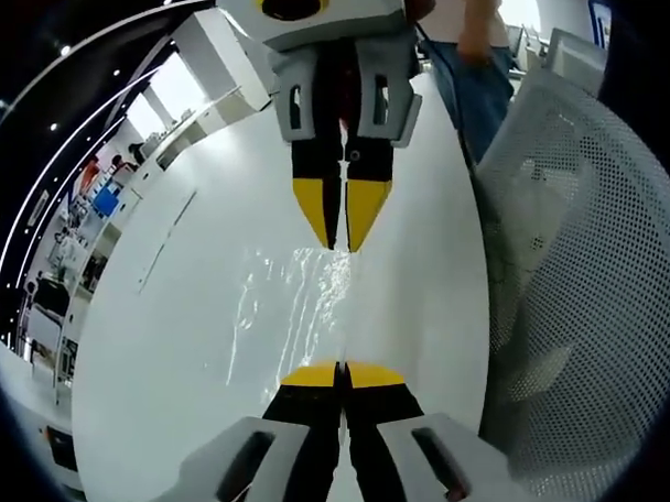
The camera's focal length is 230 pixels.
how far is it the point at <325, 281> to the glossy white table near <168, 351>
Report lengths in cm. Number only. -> 26.0
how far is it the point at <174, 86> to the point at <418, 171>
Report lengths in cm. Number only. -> 571.5
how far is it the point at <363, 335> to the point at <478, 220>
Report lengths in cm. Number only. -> 16.1
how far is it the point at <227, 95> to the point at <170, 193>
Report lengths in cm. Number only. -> 345.1
